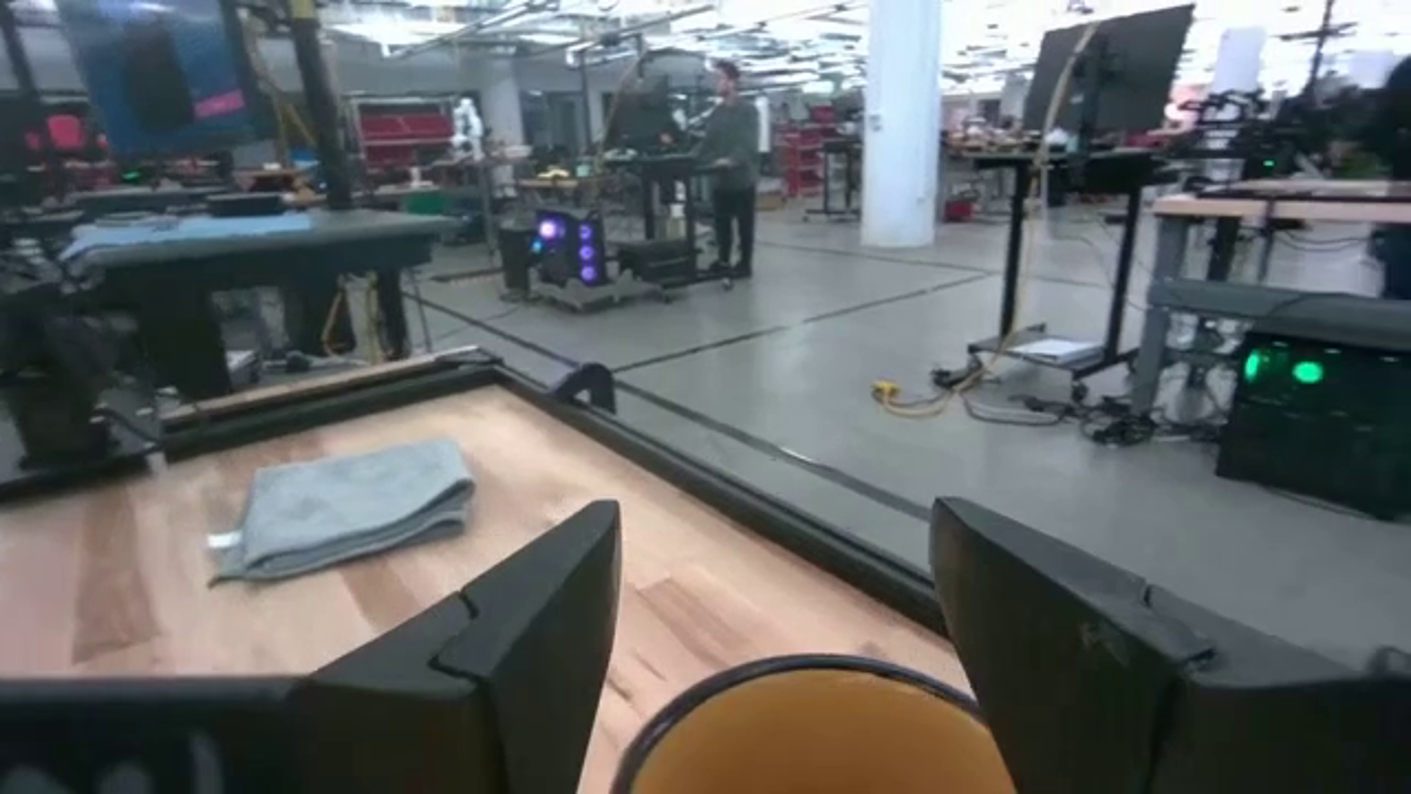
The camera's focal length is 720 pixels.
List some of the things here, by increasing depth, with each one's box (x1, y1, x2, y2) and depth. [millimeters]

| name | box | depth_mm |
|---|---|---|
| gray cloth | [209, 439, 474, 584] | 485 |
| black monitor | [57, 0, 271, 161] | 898 |
| black standing desk | [64, 210, 454, 399] | 916 |
| black monitor | [1023, 4, 1193, 135] | 2638 |
| black standing desk | [933, 150, 1162, 388] | 2733 |
| computer with purple lights | [531, 210, 611, 287] | 4662 |
| gray cloth | [694, 97, 761, 190] | 4737 |
| black standing desk | [604, 152, 708, 247] | 4773 |
| black monitor | [606, 79, 681, 152] | 4847 |
| white column | [862, 0, 941, 247] | 5259 |
| white column | [474, 60, 525, 146] | 5295 |
| black standing desk | [805, 137, 862, 221] | 5903 |

